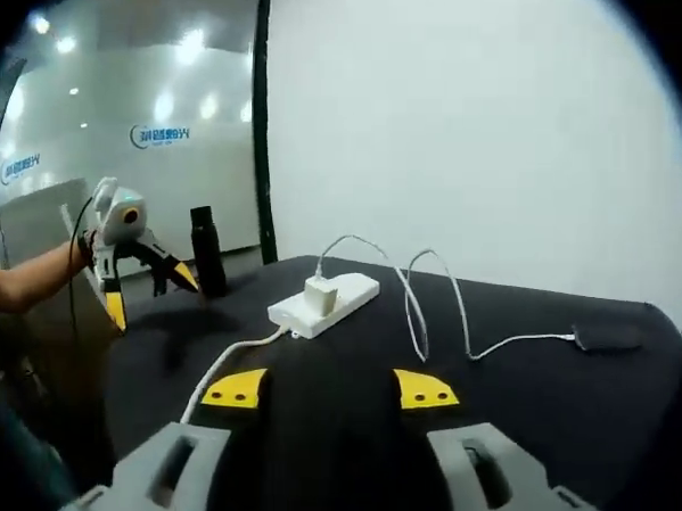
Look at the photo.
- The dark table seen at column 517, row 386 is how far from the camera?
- approx. 181 millimetres
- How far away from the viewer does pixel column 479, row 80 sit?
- approx. 376 millimetres
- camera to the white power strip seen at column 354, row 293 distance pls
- approx. 427 millimetres
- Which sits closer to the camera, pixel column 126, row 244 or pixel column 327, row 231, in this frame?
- pixel column 126, row 244
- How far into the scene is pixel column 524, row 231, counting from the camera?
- approx. 412 millimetres
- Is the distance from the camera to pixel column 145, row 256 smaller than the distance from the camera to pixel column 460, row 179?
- yes
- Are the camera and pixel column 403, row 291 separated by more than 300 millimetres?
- yes
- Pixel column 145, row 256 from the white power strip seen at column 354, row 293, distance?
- approx. 358 millimetres
